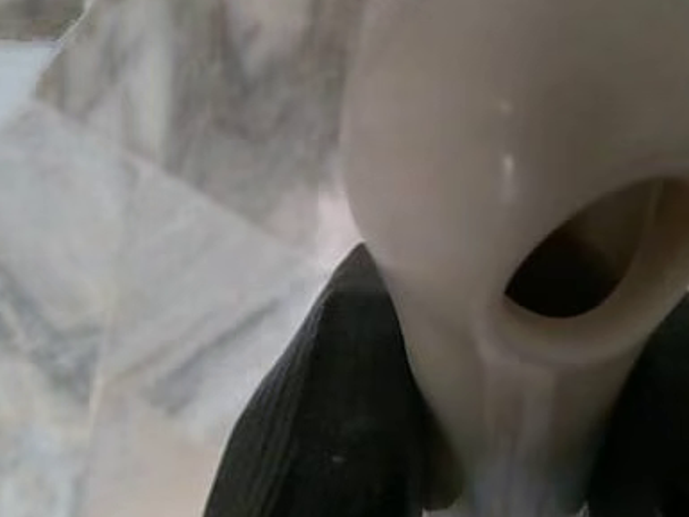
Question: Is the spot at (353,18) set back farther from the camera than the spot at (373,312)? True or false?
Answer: True

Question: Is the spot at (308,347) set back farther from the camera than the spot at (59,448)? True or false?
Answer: False

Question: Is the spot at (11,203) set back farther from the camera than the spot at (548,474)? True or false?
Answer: True

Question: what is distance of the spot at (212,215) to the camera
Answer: The distance from the camera to the spot at (212,215) comes out to 29.0 inches.

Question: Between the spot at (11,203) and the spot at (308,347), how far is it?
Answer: Measured point to point, the spot at (308,347) and the spot at (11,203) are 31.3 inches apart.

